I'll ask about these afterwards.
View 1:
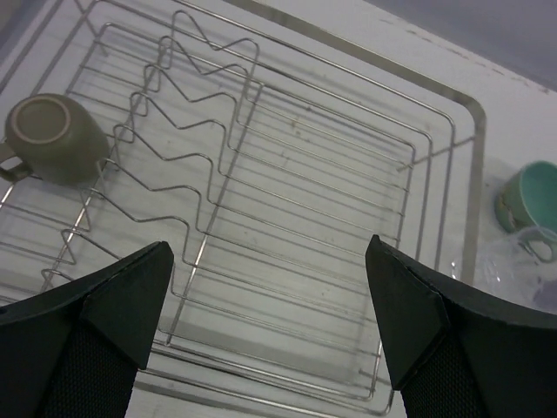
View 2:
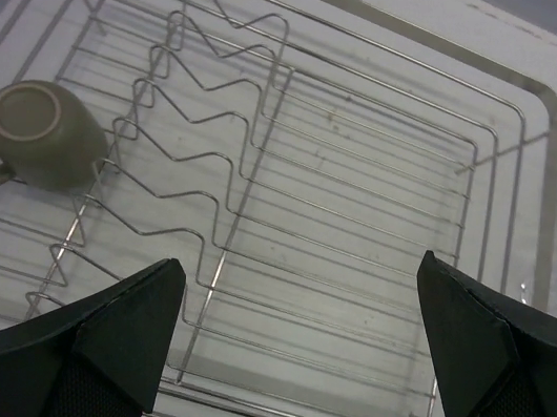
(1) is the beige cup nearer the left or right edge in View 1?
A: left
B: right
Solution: A
